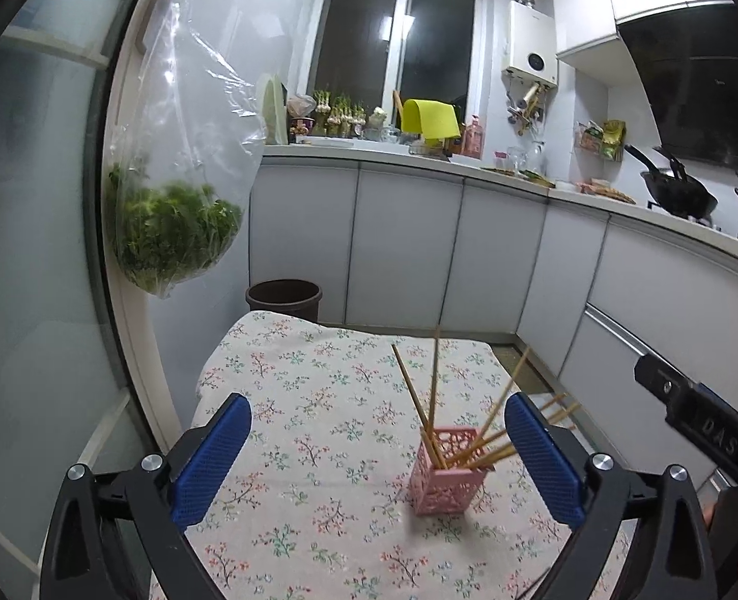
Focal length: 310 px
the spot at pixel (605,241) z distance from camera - 80.6 centimeters
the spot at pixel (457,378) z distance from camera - 60.8 centimeters
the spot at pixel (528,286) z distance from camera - 128.1 centimeters
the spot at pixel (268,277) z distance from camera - 118.3 centimeters
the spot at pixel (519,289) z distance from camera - 128.3 centimeters
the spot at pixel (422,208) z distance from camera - 112.8 centimeters
